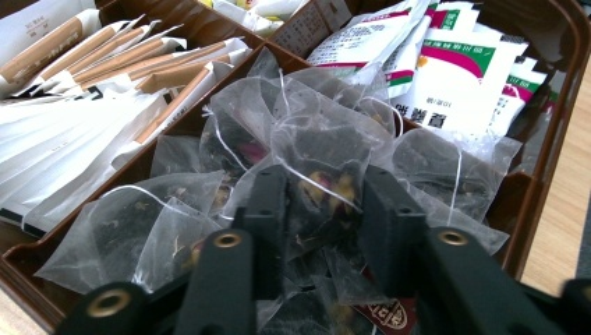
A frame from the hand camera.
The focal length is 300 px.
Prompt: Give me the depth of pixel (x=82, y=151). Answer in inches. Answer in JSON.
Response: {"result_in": 4.4}

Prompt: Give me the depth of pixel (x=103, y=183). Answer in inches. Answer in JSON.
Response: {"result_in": 4.2}

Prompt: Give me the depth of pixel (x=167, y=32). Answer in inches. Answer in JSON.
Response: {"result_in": 6.3}

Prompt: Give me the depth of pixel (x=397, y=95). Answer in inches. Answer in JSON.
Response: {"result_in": 5.6}

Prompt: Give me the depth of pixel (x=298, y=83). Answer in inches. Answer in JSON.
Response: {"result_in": 4.3}

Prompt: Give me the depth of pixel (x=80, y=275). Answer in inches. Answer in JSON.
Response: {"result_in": 3.7}

